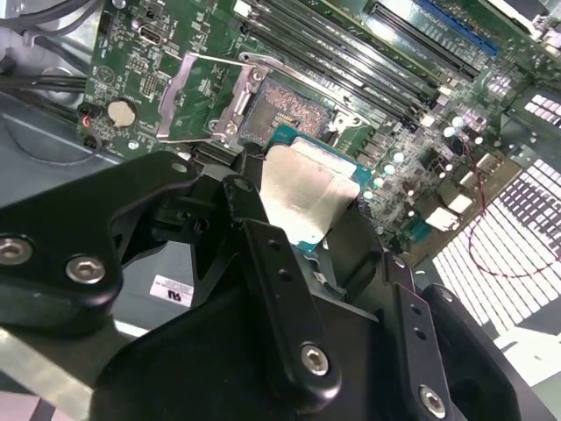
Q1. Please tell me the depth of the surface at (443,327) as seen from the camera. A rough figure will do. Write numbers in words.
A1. ten centimetres

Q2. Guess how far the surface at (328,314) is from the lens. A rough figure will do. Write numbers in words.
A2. eight centimetres

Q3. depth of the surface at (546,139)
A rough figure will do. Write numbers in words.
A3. twenty-four centimetres

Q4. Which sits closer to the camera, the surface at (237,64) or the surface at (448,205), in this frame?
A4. the surface at (237,64)

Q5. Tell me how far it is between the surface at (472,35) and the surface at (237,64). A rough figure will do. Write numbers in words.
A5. sixteen centimetres

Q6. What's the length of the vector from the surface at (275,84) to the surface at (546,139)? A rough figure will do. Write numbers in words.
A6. nineteen centimetres

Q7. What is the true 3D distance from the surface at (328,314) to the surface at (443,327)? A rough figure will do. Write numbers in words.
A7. four centimetres

